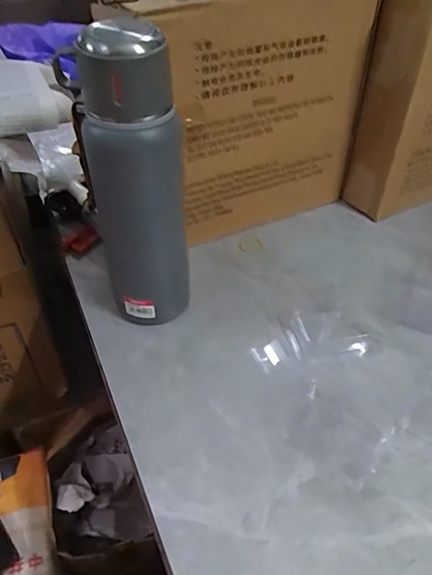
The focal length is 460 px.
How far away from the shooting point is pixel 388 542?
335mm

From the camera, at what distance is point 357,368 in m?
0.450

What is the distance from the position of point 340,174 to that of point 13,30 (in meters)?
0.712

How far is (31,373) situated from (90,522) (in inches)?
8.97

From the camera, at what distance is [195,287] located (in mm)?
525

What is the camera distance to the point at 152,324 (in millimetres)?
487

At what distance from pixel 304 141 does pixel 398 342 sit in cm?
26.7

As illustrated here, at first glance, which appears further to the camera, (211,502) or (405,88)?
(405,88)

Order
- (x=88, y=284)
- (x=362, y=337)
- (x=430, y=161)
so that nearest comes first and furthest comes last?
(x=362, y=337)
(x=88, y=284)
(x=430, y=161)

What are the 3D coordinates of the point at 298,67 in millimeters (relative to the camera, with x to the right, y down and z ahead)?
(89, -237, 493)

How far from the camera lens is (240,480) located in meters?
0.367

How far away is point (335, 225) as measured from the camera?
2.001 ft

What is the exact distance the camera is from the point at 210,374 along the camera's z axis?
44.3cm

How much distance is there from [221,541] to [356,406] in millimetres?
169

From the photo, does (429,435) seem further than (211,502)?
Yes

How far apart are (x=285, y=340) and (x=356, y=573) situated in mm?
210

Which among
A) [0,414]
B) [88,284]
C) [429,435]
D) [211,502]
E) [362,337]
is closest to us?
[211,502]

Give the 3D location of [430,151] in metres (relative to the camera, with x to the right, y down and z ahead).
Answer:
(0.278, -0.176, 0.593)

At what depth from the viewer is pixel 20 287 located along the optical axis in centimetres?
57.6

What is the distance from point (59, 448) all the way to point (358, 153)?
59.4 centimetres

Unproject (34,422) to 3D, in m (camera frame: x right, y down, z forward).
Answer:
(-0.304, 0.226, 0.769)

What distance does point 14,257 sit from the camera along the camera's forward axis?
0.541m

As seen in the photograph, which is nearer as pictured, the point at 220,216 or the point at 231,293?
the point at 231,293
